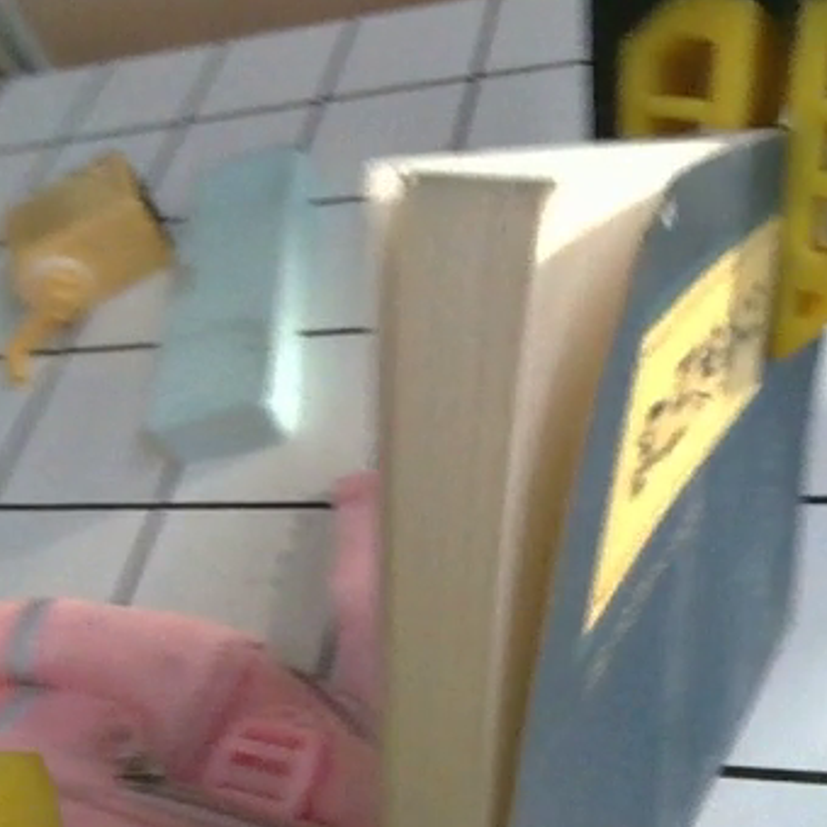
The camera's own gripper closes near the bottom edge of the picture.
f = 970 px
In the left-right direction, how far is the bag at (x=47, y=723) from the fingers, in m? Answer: 0.14 m to the left or so.
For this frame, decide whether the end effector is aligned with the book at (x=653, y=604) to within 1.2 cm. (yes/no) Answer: No.
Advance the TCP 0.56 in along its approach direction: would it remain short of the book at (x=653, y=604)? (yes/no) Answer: Yes.
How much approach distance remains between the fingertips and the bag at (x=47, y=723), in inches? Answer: 7 in ahead.
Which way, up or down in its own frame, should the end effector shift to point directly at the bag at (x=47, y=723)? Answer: Move down.
